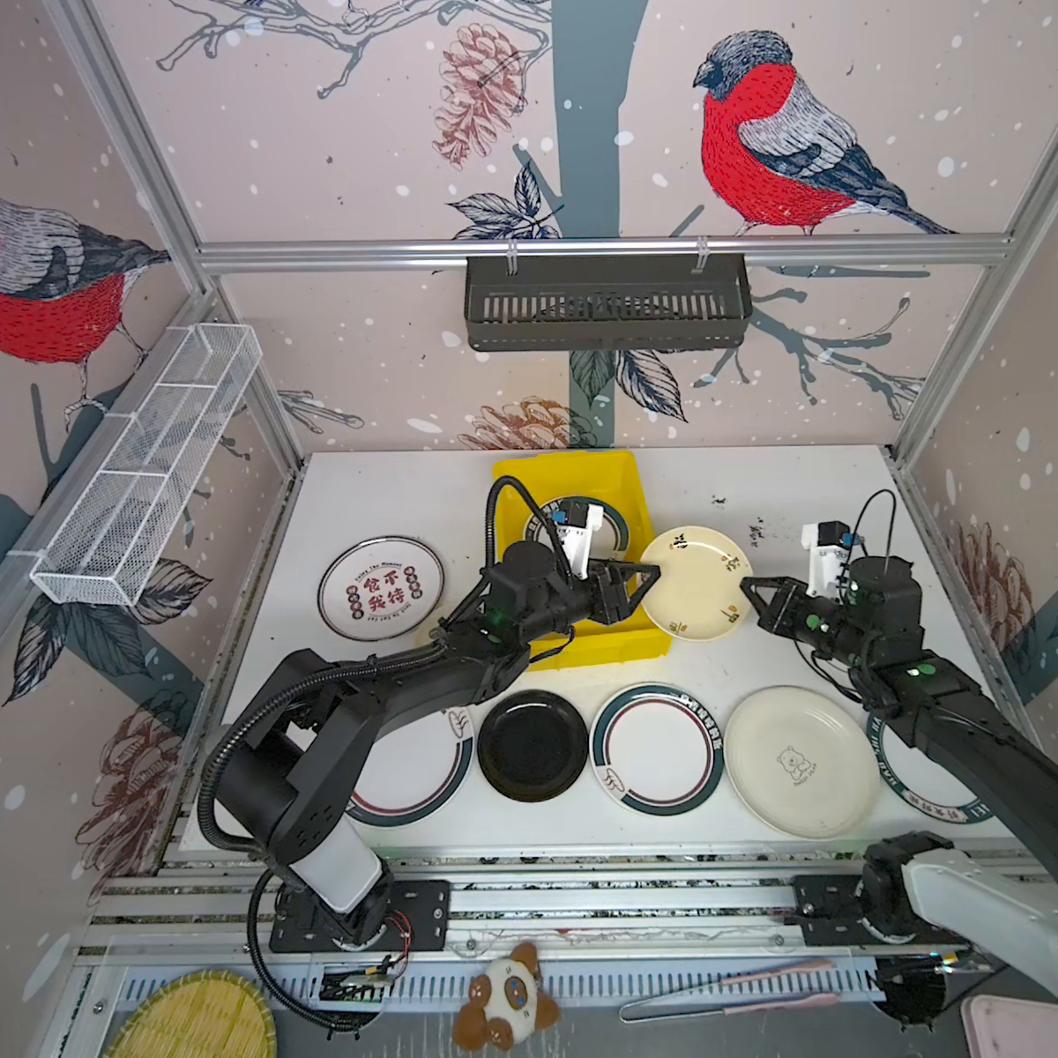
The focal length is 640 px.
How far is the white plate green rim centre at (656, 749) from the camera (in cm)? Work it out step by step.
Edges: (626, 809), (686, 689)
Real size ≈ 18.1 cm
Apparent size = √((686 − 626)² + (809 − 689)²) = 134 px
Distance from the camera = focal length × real size ÷ apparent size = 640 × 18.1 ÷ 134 = 86.4 cm
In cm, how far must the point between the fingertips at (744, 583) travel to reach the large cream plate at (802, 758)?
25.7
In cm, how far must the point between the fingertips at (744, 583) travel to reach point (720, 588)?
3.1
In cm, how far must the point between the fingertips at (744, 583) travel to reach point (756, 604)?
4.3
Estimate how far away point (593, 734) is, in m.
0.87
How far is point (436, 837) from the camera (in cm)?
80.5
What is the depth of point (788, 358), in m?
1.15
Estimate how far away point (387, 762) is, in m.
0.86
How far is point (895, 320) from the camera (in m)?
1.08
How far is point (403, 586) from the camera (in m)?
1.05
